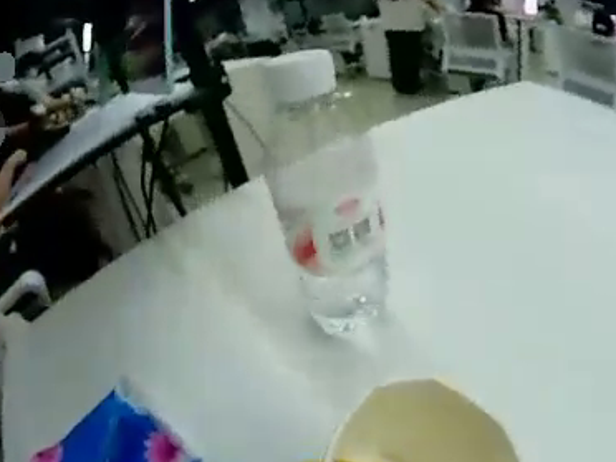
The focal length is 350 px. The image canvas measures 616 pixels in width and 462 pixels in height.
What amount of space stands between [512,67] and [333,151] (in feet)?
10.178

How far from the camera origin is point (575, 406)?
5.90 inches

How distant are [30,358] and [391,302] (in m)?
0.382

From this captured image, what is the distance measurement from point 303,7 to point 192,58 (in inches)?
178.34

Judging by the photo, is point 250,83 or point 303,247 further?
point 250,83

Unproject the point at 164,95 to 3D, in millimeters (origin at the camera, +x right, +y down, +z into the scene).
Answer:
(-160, -161, 358)

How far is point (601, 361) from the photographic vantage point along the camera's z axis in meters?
0.166

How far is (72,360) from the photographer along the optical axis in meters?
0.268

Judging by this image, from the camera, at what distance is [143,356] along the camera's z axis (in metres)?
0.255

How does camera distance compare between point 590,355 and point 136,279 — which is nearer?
point 590,355

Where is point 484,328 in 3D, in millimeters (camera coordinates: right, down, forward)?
(122, 63, 214)

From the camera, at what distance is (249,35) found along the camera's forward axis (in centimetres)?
424.9

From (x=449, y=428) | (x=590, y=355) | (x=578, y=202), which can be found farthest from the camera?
(x=578, y=202)

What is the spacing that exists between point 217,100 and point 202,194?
1.661 meters

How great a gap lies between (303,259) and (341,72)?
451.0cm

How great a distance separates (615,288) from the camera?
0.687 ft

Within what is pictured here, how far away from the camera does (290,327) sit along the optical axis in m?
0.250

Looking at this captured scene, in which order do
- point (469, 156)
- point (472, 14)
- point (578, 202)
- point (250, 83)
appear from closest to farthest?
point (578, 202), point (469, 156), point (250, 83), point (472, 14)

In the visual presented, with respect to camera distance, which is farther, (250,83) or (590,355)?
(250,83)

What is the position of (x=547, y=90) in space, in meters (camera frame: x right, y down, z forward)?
(0.569, -0.378, 0.671)

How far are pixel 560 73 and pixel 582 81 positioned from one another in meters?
0.164

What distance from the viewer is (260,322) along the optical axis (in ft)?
0.855

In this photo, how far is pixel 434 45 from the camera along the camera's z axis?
2.761m
